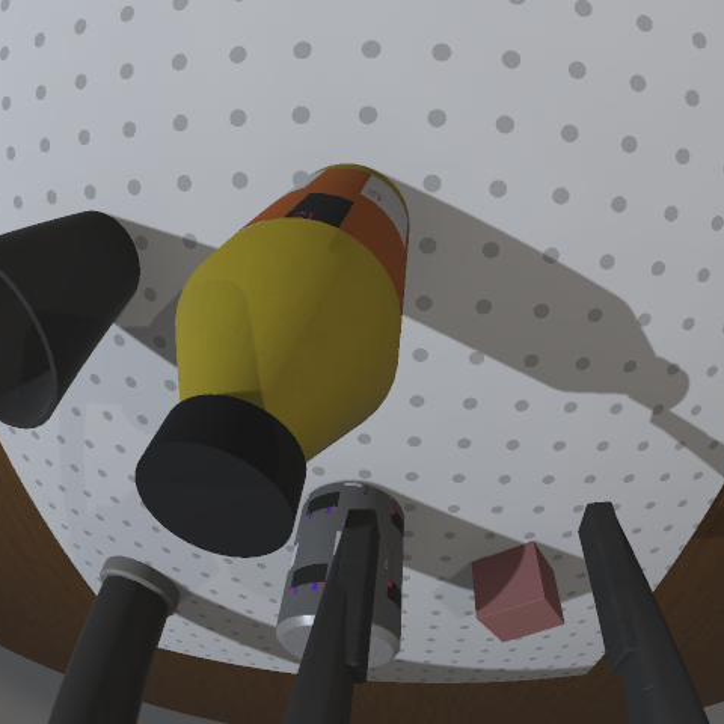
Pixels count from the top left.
With the gripper as reference, the block seen at 516,593 sits to the right.
The block seen at 516,593 lies ahead of the gripper tips, along the gripper axis, by eleven centimetres.
The bottle seen at 279,358 is positioned to the gripper's left.
The along-axis distance from the fingertips to the can seen at 319,557 works out to eight centimetres.
The straight-line distance between the gripper tips and the cup seen at 61,297 is eighteen centimetres.
Counting only the direction the gripper points, the spot at pixel 558,79 is ahead of the jaw tips by sixteen centimetres.
The lateral move that lines the hand up with the can seen at 319,557 is eight centimetres to the left.
